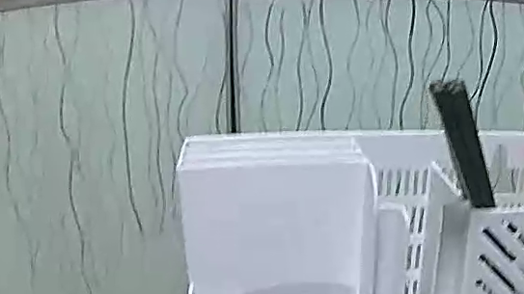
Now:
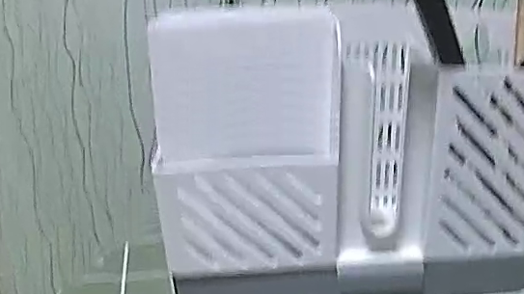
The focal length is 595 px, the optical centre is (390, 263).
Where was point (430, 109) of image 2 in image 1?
[460, 248]
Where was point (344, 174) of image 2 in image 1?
out of view
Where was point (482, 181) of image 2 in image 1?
out of view
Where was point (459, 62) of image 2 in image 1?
[490, 204]
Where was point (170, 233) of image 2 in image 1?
out of view
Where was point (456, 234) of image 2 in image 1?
out of view
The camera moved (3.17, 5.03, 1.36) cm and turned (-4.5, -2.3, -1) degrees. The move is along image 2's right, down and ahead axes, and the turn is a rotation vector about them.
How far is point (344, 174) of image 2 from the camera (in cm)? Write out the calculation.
Same point in image 1: out of view, so can't triangulate
Depth by eye ≈ 33.3 cm
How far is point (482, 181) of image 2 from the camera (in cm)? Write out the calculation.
Same point in image 1: out of view, so can't triangulate
Depth by eye ≈ 34.7 cm
